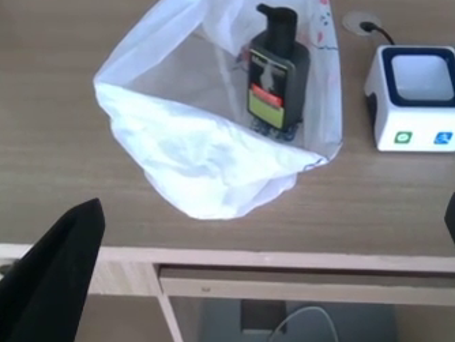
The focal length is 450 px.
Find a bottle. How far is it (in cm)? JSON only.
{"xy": [278, 53], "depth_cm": 45.2}
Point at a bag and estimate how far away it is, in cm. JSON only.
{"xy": [157, 104], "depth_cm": 36.3}
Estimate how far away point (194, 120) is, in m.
0.38
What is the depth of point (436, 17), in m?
0.66
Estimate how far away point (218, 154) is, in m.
0.39
